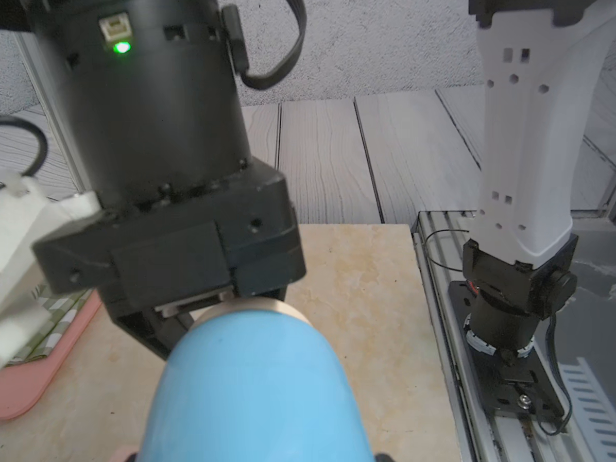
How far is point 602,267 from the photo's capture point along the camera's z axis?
0.563 metres

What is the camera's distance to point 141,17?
0.082 meters

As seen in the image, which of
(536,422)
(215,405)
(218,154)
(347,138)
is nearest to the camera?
(215,405)

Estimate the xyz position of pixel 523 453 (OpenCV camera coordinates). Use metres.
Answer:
(0.195, 0.193, 0.340)

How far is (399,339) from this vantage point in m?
0.455

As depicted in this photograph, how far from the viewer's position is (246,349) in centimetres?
7.9

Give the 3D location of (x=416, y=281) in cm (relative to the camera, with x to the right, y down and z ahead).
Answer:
(15.6, 7.3, 54.8)

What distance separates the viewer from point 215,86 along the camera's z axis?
100mm

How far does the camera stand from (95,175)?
0.294 ft

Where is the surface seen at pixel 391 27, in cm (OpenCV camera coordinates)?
(11.8, -28.4, 58.4)

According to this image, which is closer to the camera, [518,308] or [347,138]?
[518,308]

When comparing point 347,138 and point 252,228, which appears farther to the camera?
point 347,138

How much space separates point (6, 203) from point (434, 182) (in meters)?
0.658

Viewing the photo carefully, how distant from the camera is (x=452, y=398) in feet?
1.272

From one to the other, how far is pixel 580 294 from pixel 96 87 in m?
0.605

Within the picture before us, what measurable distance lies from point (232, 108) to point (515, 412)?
40.0cm

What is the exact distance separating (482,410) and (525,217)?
0.622ft

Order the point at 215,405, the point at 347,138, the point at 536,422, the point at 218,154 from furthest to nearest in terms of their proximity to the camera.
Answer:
the point at 347,138 → the point at 536,422 → the point at 218,154 → the point at 215,405

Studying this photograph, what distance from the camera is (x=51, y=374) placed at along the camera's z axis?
38.1 centimetres

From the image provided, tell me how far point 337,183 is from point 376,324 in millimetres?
294

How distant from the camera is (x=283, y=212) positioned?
0.083 metres

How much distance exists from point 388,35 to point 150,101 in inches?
22.87

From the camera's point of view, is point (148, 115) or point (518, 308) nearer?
point (148, 115)
